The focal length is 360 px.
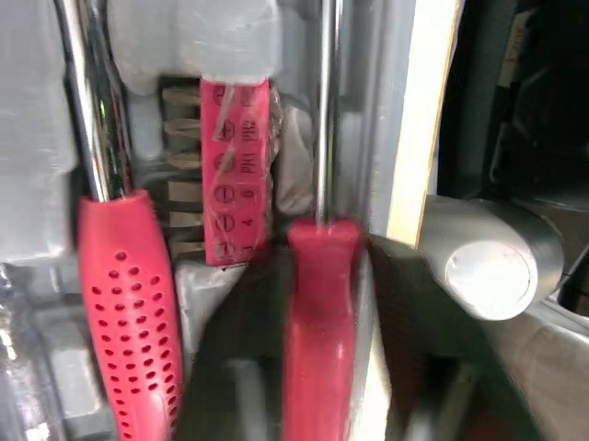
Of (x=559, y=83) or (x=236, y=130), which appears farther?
(x=559, y=83)

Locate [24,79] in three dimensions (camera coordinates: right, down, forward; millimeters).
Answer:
(-54, -28, 73)

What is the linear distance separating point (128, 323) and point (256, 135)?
2.37 inches

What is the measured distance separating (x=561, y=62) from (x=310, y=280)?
0.228m

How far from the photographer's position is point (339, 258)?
89 mm

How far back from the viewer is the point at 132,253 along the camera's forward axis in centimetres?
9.1

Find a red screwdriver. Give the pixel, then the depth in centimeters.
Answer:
[320,321], 9.5 centimeters

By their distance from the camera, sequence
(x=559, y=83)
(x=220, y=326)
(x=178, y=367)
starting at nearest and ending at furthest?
(x=220, y=326)
(x=178, y=367)
(x=559, y=83)

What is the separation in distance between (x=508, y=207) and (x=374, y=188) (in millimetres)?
208

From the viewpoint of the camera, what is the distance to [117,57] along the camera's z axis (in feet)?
0.254

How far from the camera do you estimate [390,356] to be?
7.1 centimetres

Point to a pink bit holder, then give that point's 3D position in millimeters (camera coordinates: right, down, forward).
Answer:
(235, 165), at (-15, -13, 91)

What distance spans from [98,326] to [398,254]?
0.079 meters

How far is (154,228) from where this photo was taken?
93 millimetres

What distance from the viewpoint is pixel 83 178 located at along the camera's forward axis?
84 millimetres

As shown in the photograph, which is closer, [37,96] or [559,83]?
[37,96]

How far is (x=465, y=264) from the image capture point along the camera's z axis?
262 mm

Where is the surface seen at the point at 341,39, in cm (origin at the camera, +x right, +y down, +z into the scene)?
(1.2, -4.7, 9.5)

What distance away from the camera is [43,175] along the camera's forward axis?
80 mm
